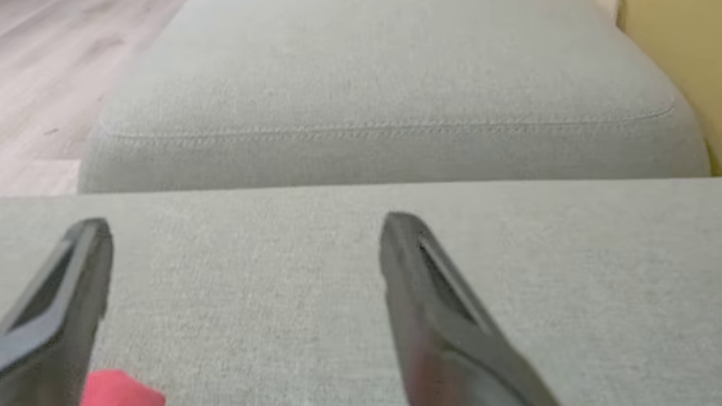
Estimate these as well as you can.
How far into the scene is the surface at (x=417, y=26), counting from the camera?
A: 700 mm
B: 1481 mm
A
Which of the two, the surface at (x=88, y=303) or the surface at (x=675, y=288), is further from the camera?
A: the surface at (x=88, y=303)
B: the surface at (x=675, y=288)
B
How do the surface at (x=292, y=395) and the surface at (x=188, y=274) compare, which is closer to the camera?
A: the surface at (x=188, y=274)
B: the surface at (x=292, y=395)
B
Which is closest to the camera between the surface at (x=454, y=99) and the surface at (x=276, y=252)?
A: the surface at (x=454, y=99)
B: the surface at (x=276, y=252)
B
